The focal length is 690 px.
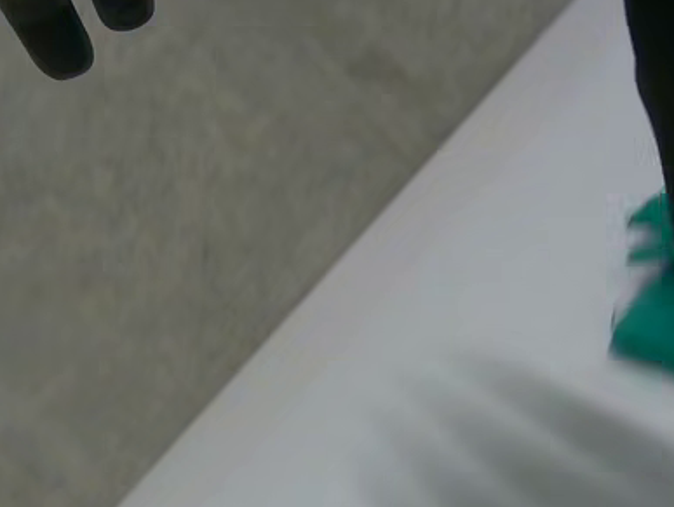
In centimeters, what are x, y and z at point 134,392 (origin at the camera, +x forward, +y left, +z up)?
(62.9, 18.5, -12.7)

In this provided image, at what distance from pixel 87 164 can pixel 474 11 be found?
1.321 feet

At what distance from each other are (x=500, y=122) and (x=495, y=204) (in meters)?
0.136

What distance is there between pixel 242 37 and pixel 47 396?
14.48 inches

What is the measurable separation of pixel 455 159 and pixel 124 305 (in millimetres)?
330

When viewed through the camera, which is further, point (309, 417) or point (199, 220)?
point (199, 220)

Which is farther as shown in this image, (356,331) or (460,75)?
(460,75)

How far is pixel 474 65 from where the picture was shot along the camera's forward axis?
2.247 ft

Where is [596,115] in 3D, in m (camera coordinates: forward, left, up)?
(0.492, -0.188, 0.100)

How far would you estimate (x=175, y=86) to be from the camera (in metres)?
0.607

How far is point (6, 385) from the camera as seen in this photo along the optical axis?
0.598 m

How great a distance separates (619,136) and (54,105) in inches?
17.84

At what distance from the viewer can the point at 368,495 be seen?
1.164ft

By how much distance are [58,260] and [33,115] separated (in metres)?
0.127

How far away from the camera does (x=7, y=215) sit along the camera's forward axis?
22.92 inches

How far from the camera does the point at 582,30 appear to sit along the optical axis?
0.628 meters

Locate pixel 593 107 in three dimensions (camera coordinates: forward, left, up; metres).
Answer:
(0.506, -0.190, 0.109)

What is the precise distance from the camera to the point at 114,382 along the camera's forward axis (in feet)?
2.042

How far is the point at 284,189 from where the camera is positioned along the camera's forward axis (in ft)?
2.118

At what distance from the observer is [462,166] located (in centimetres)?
60.3
